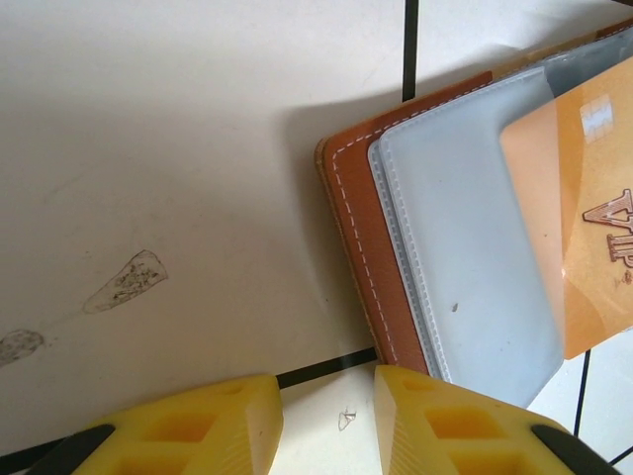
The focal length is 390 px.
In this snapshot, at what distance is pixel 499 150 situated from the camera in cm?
9.3

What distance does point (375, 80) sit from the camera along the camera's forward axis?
88 millimetres

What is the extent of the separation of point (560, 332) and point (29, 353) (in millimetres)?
134

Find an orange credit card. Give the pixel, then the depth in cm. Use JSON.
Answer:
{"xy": [563, 229], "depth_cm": 10.7}

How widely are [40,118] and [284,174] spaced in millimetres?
43

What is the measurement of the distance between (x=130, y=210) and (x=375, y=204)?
0.152 ft

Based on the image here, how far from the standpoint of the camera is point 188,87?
7.0 cm

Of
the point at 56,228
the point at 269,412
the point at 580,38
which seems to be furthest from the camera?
the point at 580,38

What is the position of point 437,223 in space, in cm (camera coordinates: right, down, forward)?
(2.8, -0.4, 8.8)

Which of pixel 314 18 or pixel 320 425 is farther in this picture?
pixel 320 425

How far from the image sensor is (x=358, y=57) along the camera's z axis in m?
0.085

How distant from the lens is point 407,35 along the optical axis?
3.52 inches

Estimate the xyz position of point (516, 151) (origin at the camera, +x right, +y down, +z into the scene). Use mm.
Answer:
(49, -22, 95)

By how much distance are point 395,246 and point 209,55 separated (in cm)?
5.2

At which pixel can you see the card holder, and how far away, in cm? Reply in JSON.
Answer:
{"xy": [351, 229], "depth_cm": 7.9}

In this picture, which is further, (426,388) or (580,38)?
(580,38)

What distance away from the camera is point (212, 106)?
0.073m

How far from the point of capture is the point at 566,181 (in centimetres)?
10.3

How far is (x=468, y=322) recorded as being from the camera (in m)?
0.098

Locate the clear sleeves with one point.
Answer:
(465, 247)
